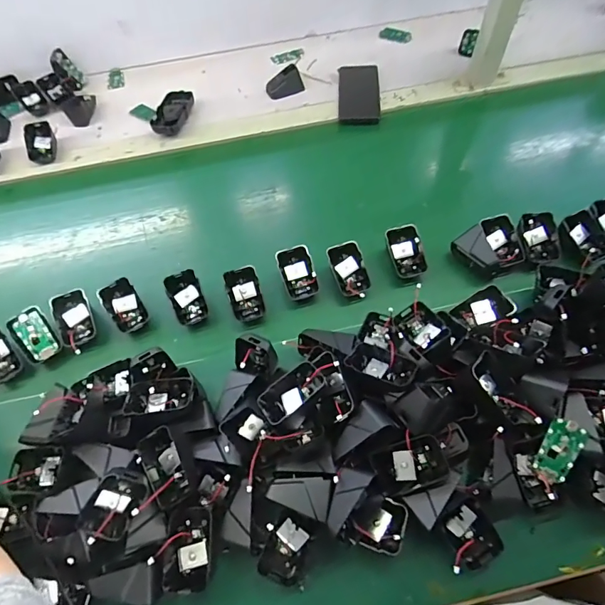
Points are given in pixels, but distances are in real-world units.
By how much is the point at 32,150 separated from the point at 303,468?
698 mm

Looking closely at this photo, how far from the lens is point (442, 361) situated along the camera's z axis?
455 mm

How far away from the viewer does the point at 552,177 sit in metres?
0.685

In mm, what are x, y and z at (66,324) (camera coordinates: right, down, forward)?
(-303, 28, 522)

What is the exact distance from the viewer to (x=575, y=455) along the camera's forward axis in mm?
402

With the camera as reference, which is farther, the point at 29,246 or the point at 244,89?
the point at 244,89

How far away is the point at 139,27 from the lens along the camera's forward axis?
0.833 m

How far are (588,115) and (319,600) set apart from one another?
0.961m

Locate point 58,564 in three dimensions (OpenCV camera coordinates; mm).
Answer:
(-223, 239, 366)

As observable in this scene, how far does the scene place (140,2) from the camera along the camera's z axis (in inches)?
31.84

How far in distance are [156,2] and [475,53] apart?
24.35 inches

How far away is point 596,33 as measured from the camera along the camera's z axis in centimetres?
93.1

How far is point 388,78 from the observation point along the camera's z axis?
78.9 cm

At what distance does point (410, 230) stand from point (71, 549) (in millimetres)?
518

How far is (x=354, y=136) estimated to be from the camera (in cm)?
74.2

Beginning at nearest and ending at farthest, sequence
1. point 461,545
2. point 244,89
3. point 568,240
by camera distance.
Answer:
point 461,545
point 568,240
point 244,89

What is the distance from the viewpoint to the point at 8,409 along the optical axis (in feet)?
1.695

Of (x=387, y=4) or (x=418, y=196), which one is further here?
(x=387, y=4)

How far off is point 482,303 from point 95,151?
26.65 inches

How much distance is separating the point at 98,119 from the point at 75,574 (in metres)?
0.734

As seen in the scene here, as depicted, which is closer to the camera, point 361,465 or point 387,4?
point 361,465

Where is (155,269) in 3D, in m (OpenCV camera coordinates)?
(-0.212, -0.048, 0.590)

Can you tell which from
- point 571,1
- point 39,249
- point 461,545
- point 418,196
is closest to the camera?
point 461,545
